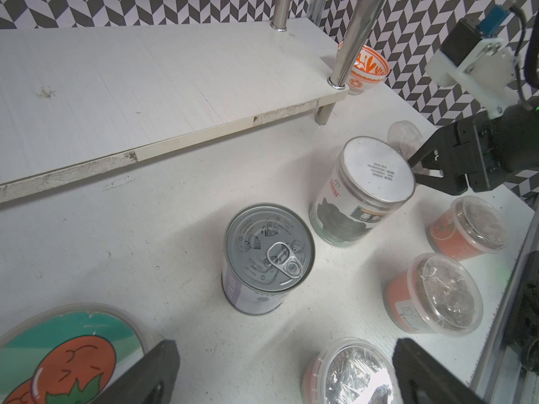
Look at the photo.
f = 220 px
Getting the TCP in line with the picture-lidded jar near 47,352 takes 11.5 centimetres left and 2.2 centimetres down.
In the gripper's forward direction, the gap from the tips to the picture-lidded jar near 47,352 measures 1.1 centimetres.
